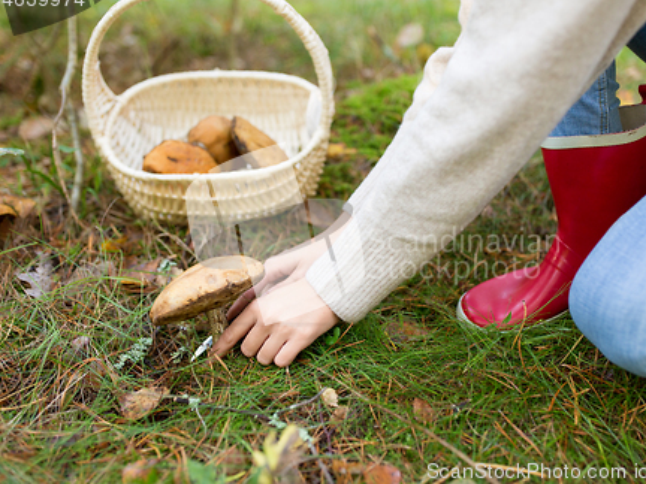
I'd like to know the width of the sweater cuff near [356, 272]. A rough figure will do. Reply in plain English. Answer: The sweater cuff near [356, 272] measures 89 mm across.
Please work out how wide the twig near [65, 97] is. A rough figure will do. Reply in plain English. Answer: The physical width of the twig near [65, 97] comes out to 8 mm.
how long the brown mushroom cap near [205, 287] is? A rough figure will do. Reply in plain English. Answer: Taking its longest dimension, the brown mushroom cap near [205, 287] measures about 116 mm.
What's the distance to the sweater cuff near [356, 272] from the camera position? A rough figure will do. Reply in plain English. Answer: The estimated depth of the sweater cuff near [356, 272] from the camera is 591 mm.
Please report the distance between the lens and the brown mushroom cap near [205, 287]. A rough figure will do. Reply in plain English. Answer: The camera sees the brown mushroom cap near [205, 287] at a depth of 563 mm.
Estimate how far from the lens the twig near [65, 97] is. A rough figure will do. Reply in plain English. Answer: In camera coordinates, the twig near [65, 97] has a depth of 832 mm.
